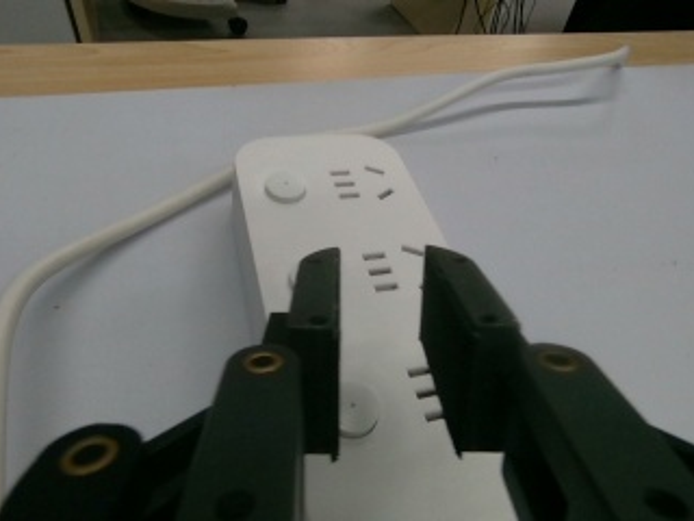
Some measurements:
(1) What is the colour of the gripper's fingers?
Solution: The gripper's fingers are black.
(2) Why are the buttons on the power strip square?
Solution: They are round, not square.
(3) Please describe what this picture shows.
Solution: The picture shows the two jaws of a gripper positioned over a white power strip with a cable, resting on a pale surface with a wooden edge behind it.
(4) how far between the point at <356, 215> and the power strip near <330, 196>
[mm] Leave out the unit.
Solution: 13
